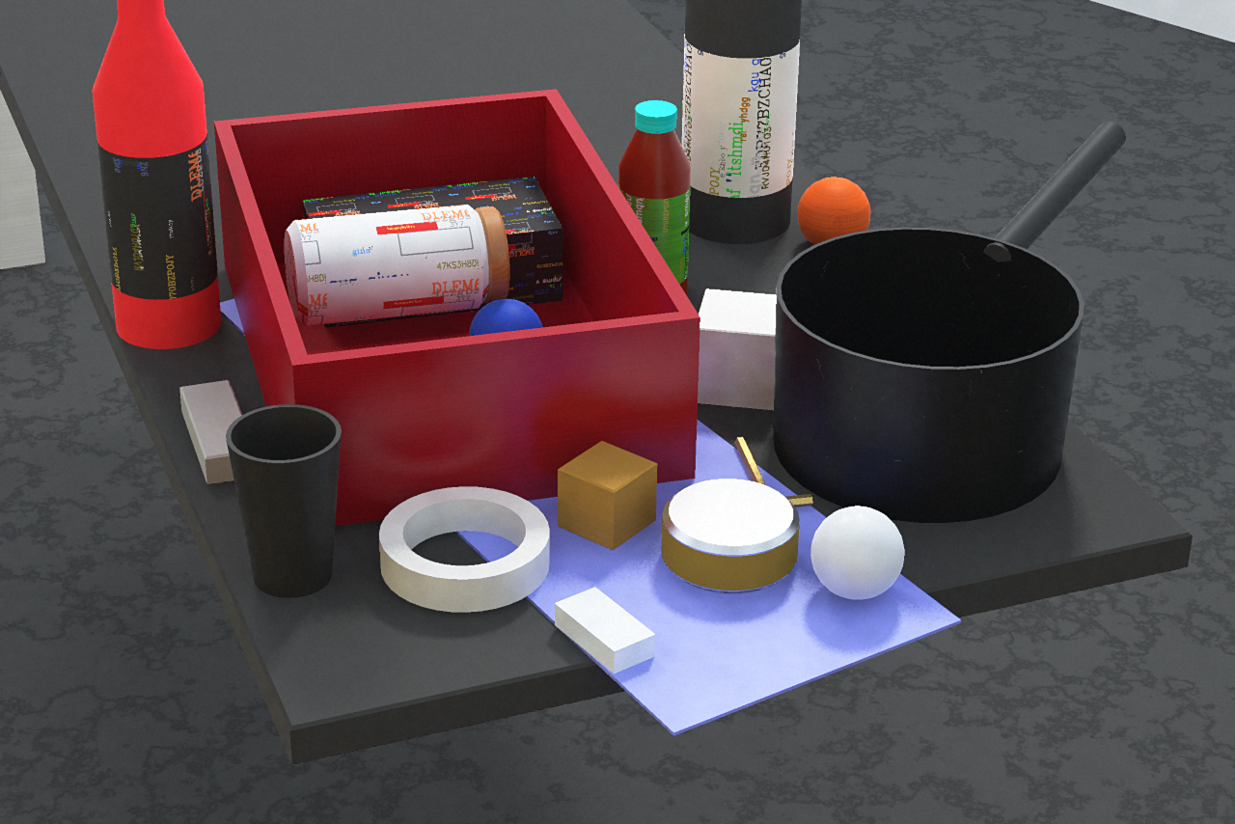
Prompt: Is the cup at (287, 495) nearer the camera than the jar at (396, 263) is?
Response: yes

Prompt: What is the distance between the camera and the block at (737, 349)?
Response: From the viewpoint of this photo, the block at (737, 349) is 1.71m away.

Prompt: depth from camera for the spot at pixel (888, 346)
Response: The camera sees the spot at pixel (888, 346) at a depth of 1.76m.

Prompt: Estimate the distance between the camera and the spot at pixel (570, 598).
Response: From the lens, the spot at pixel (570, 598) is about 1.50m away.

